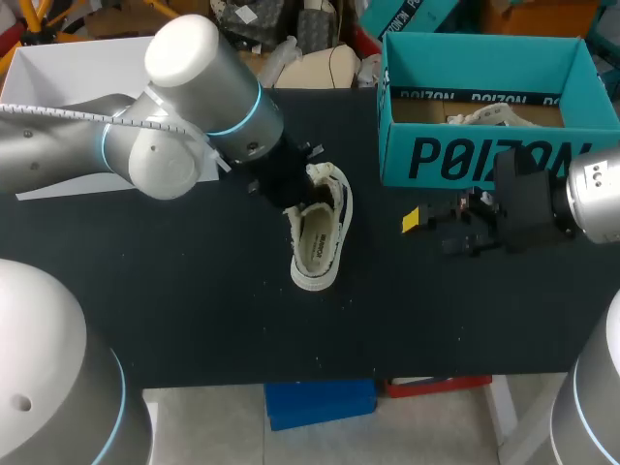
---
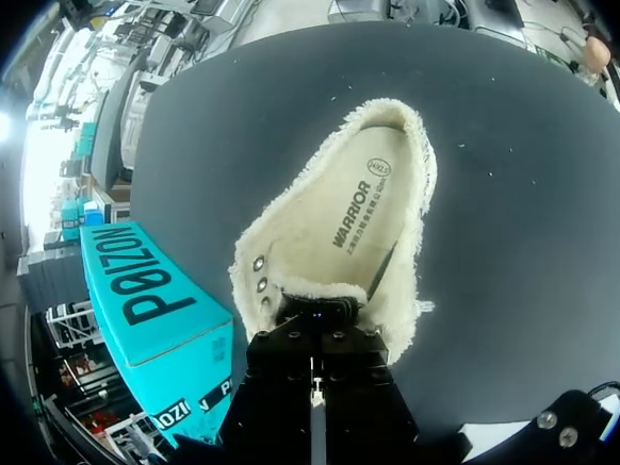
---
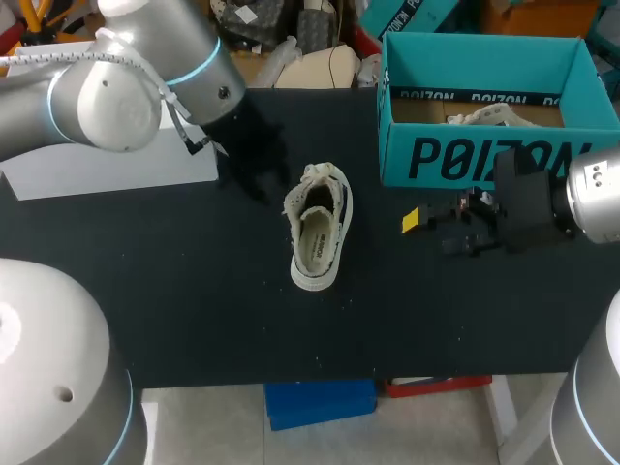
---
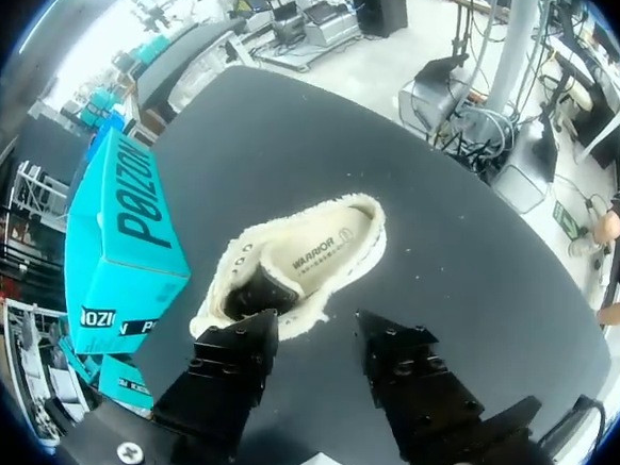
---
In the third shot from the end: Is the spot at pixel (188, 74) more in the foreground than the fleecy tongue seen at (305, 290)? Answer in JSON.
{"result": false}
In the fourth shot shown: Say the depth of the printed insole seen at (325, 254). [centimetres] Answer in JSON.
{"result_cm": 23.4}
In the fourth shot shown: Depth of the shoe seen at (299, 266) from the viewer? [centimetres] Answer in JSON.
{"result_cm": 23.9}
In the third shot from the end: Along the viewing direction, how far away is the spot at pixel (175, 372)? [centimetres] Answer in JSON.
{"result_cm": 18.5}
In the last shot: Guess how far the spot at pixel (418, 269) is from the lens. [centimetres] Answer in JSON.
{"result_cm": 22.2}
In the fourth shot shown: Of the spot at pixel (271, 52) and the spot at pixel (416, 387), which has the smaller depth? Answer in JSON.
{"result": "spot at pixel (416, 387)"}
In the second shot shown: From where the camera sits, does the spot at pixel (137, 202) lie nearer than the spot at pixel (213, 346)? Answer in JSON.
{"result": false}
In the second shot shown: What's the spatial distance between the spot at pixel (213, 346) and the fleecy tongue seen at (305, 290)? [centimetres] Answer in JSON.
{"result_cm": 20.4}
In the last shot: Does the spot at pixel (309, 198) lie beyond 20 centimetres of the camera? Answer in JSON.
{"result": true}
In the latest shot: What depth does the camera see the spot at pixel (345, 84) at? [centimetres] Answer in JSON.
{"result_cm": 127.6}
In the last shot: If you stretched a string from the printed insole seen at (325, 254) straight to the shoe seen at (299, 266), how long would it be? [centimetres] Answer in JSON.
{"result_cm": 3.1}
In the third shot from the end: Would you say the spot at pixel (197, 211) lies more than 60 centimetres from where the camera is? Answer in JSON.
{"result": false}
